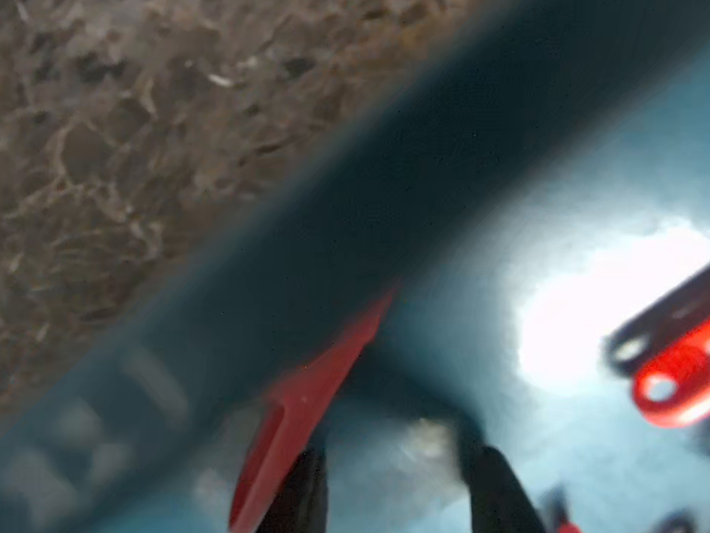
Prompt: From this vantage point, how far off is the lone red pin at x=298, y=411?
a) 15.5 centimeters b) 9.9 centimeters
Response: b) 9.9 centimeters

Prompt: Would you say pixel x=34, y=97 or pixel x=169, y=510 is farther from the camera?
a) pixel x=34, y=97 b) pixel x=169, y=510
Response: b) pixel x=169, y=510

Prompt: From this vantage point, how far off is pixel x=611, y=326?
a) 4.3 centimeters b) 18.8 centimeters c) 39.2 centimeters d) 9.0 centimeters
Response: d) 9.0 centimeters

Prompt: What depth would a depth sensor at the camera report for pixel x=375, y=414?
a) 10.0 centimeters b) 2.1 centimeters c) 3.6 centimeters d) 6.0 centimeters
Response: a) 10.0 centimeters

